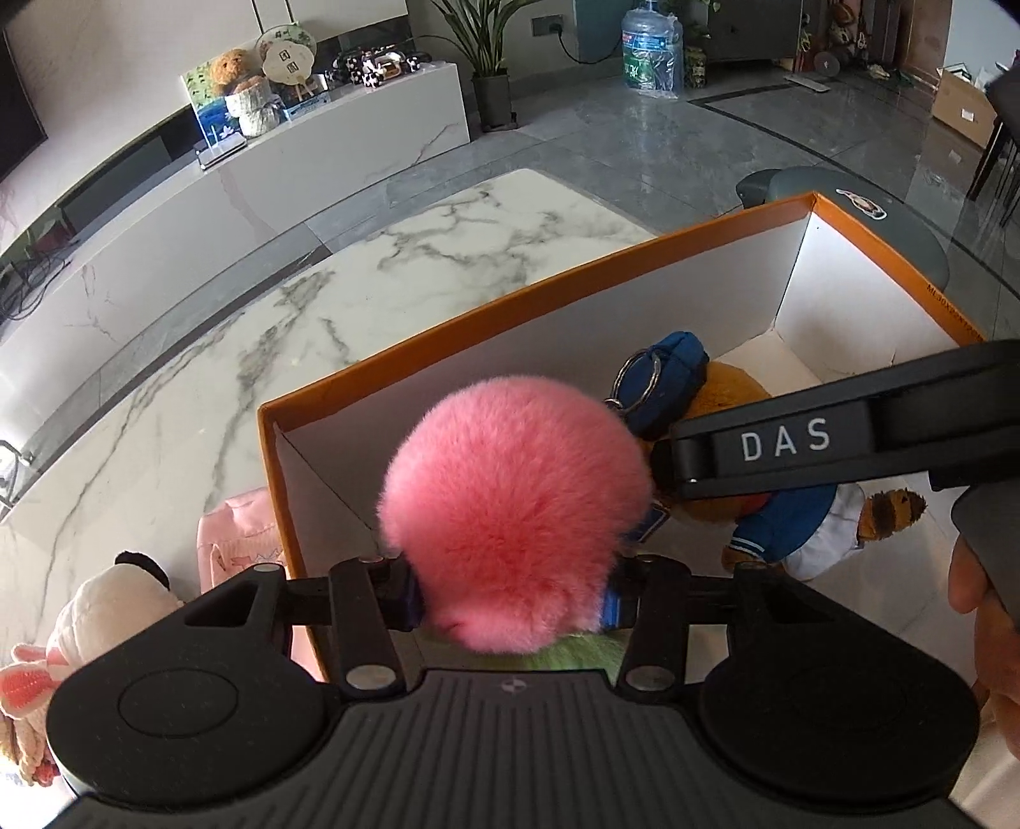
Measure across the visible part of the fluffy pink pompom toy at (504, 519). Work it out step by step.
Actual size ≈ 6.9 cm
Opposite edges: (456, 640), (560, 383)
Apparent size = √((560 - 456)² + (640 - 383)²) = 277 px
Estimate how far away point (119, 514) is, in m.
0.269
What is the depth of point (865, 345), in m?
0.214
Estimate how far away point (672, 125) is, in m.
1.399
